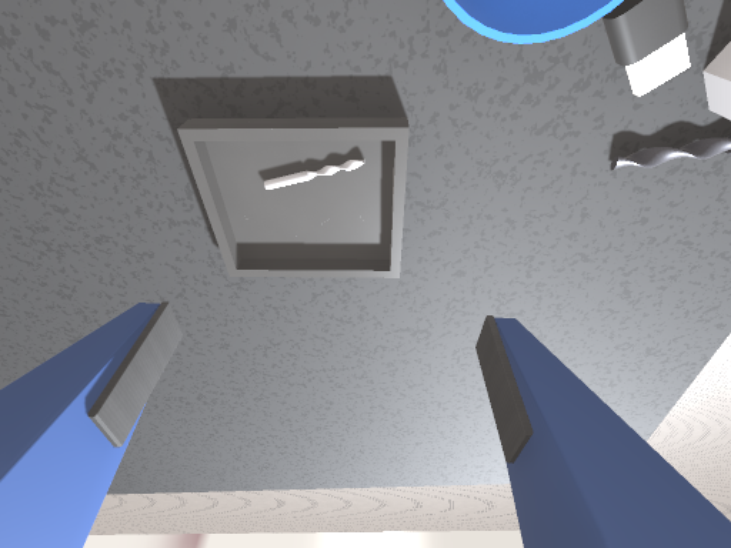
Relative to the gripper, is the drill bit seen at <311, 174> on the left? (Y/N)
Y
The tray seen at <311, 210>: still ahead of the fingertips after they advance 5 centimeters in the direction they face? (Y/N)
Y
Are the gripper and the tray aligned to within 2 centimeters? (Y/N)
N
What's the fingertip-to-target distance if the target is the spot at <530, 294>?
I'd put it at 21.5 centimeters.
